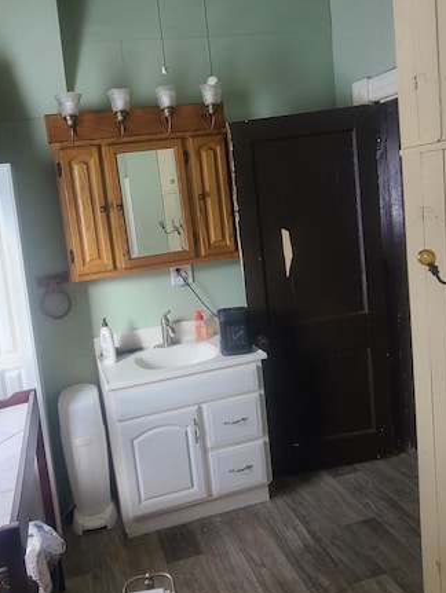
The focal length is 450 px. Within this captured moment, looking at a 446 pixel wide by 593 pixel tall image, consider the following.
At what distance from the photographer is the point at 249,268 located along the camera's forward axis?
2.31 m

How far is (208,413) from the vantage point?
2.16m

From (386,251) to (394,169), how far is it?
0.42m

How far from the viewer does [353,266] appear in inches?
96.5

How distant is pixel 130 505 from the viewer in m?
2.10

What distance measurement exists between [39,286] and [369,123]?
1.85 meters

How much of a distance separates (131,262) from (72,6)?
4.31 feet

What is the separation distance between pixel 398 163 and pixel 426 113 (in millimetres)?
1070

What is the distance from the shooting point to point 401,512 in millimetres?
2225

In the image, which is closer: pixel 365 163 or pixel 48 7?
pixel 48 7

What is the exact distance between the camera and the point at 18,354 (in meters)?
1.92

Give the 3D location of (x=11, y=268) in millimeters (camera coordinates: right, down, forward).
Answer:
(-922, -122, 1864)

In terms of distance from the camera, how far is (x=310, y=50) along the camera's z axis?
2.58 meters

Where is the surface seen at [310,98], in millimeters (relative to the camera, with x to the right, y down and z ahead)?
(482, -1143, 2630)

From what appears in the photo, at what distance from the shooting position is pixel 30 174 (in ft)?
6.92

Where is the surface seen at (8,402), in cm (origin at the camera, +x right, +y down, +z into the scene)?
(-90, 44, 182)

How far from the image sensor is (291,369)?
245 centimetres

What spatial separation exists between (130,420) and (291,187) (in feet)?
4.46

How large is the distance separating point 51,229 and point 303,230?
127 cm

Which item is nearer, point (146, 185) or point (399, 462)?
point (146, 185)
